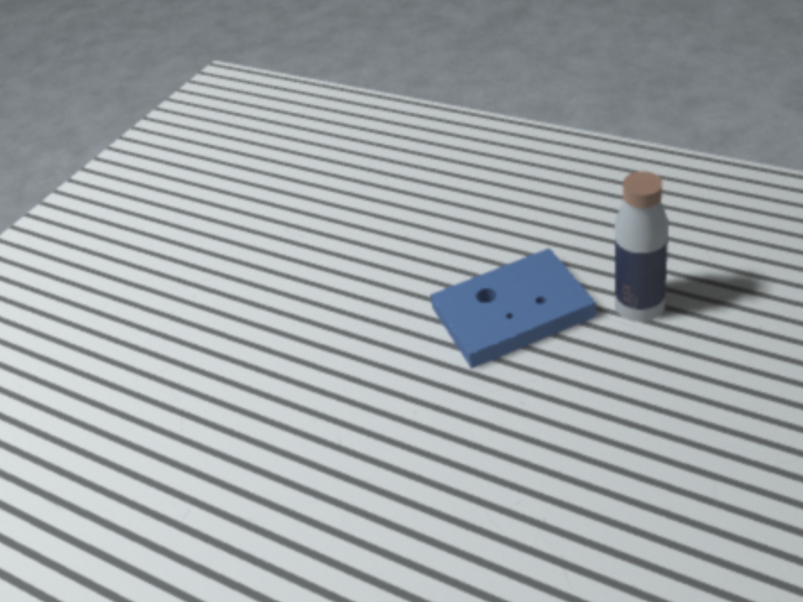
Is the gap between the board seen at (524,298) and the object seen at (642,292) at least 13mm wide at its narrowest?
Yes.
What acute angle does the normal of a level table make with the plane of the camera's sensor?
44°.
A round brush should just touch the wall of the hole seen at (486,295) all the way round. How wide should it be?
18mm.
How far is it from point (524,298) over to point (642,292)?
100mm.
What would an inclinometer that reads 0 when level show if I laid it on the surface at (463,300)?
0°.
